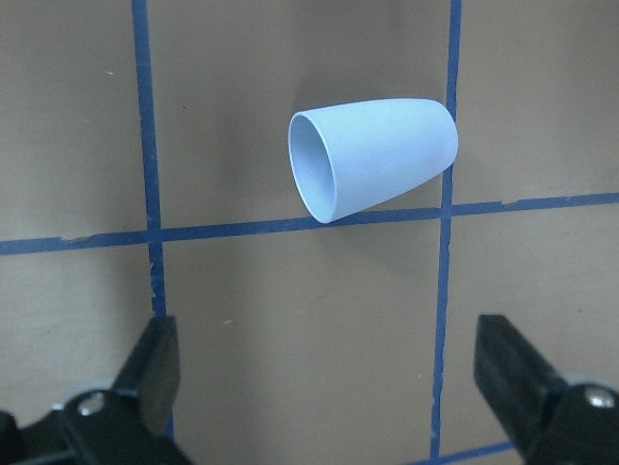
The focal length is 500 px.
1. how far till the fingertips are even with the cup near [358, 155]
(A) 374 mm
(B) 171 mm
B
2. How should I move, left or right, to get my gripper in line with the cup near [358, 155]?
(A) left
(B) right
B
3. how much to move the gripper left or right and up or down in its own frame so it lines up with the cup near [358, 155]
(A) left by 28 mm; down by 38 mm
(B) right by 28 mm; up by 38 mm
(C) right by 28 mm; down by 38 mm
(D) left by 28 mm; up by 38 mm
B
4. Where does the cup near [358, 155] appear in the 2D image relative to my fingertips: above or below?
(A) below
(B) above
B
